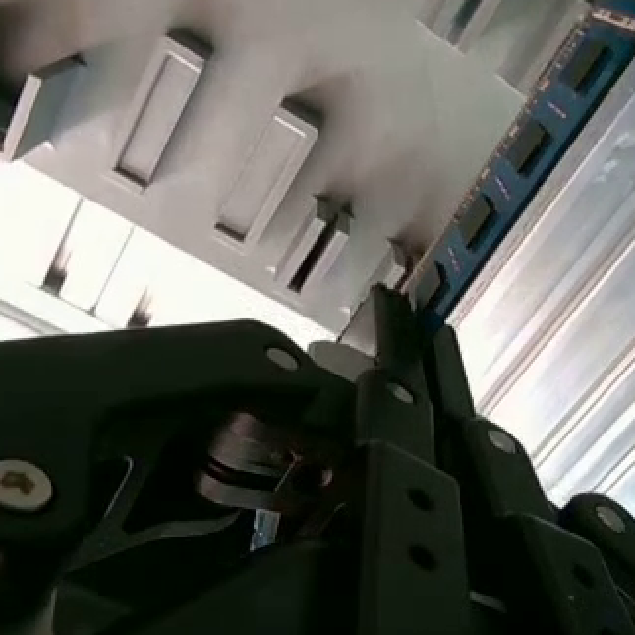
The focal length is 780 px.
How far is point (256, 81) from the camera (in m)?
0.289
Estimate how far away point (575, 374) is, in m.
0.360
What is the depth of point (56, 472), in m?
0.079
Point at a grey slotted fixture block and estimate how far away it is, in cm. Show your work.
Position in the image: (173, 73)
Edge pixels: (134, 99), (180, 120)
Size in pixels = √((180 − 134)² + (120 − 99)²) = 51 px
Real size ≈ 1.8 cm
Depth = focal length × real size ÷ size in pixels = 780 × 1.8 ÷ 51 = 27.5 cm
